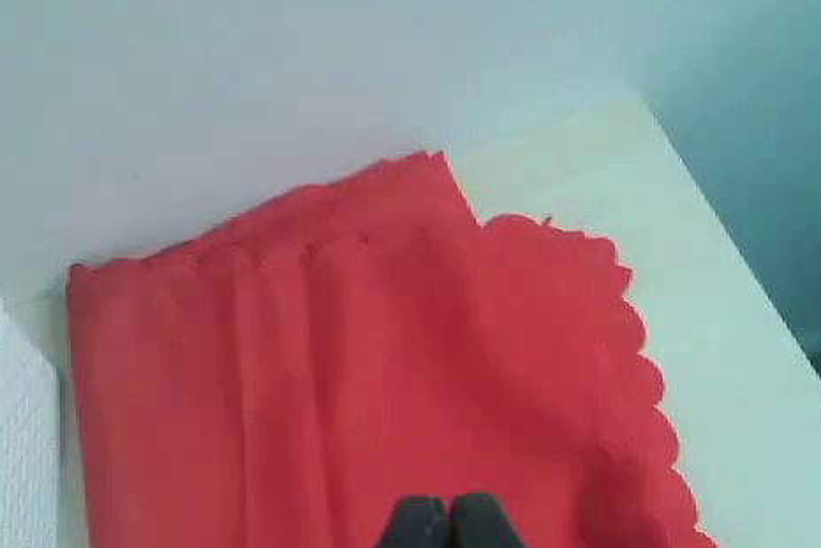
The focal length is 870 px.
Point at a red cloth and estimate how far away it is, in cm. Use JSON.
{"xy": [332, 441], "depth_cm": 49.6}
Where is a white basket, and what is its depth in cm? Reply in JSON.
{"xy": [14, 511], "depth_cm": 45.2}
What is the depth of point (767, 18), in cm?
56.3
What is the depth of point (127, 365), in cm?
52.5
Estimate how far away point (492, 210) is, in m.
0.564
